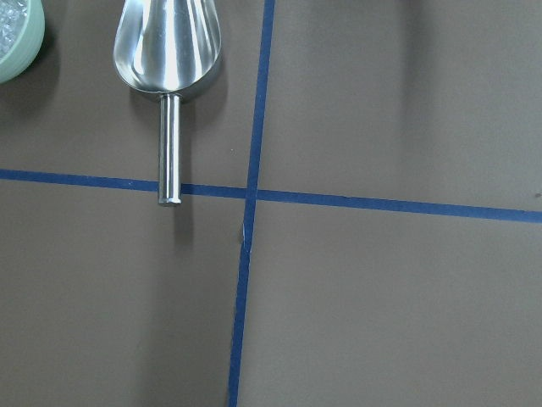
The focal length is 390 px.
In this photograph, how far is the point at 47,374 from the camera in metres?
0.37

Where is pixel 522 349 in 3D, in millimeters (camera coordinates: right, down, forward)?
(222, 131, 346)

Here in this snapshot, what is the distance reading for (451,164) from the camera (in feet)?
1.19

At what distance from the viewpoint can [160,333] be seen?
1.200 feet

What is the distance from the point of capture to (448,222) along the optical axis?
1.177 ft

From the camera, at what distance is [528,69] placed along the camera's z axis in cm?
36.6

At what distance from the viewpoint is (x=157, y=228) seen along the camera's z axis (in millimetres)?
375

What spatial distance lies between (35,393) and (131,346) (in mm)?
103

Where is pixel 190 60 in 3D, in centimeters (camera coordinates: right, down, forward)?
(-7.5, -13.1, 36.1)

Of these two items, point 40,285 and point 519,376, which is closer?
point 519,376

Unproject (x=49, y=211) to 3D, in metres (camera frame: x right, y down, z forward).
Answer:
(-0.217, 0.009, 0.382)

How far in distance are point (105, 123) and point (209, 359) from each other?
0.25m

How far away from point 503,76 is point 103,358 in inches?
18.06

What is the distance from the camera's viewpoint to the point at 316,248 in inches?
14.32

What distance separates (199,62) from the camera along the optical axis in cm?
36.0

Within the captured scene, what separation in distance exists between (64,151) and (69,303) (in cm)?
14.8

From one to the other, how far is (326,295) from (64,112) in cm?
31.2

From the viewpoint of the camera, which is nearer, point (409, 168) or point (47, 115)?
point (409, 168)

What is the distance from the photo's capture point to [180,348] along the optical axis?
14.32 inches

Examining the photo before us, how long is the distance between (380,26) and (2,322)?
0.46 metres
